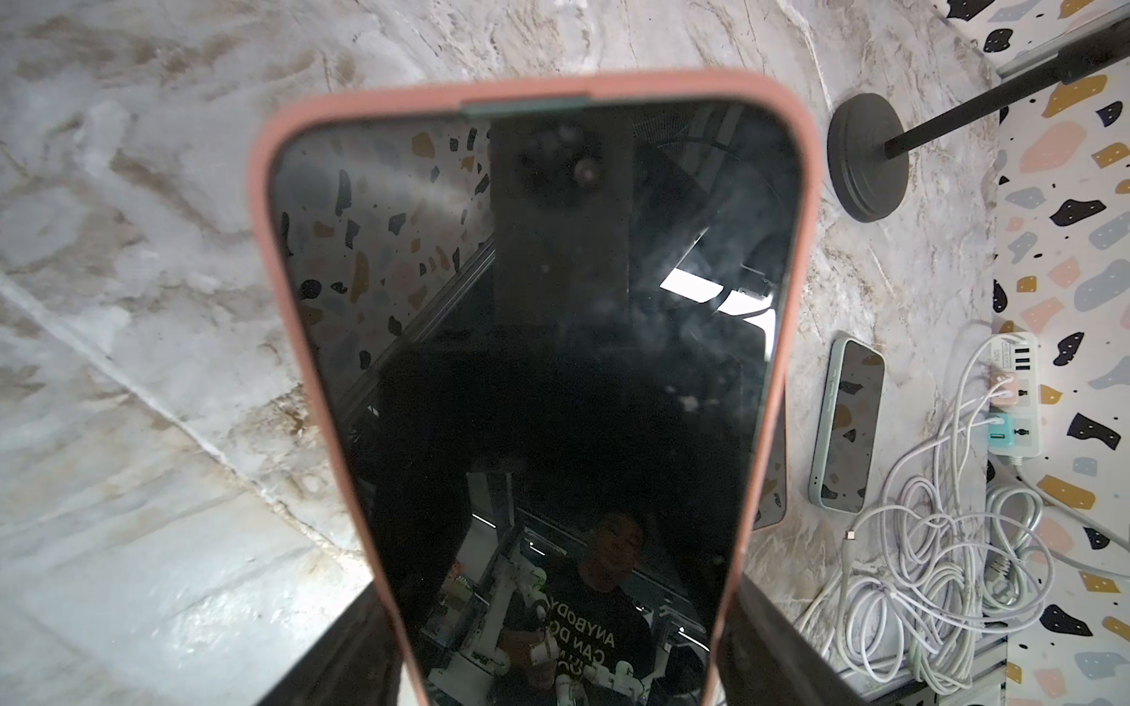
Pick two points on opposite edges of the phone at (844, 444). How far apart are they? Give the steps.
Real size ~ 14.8 cm
Edge pixels: (835, 509), (860, 342)
Apparent size = sqrt((860 - 835)**2 + (509 - 342)**2) = 169 px
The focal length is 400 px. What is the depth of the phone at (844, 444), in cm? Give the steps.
Distance = focal length * real size / apparent size = 400 * 14.8 / 169 = 35.0 cm
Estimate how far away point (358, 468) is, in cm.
7.0
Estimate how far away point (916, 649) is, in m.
0.420
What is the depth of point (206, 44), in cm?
17.6
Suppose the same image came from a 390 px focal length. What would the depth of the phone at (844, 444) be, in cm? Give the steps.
Distance = focal length * real size / apparent size = 390 * 14.8 / 169 = 34.2 cm
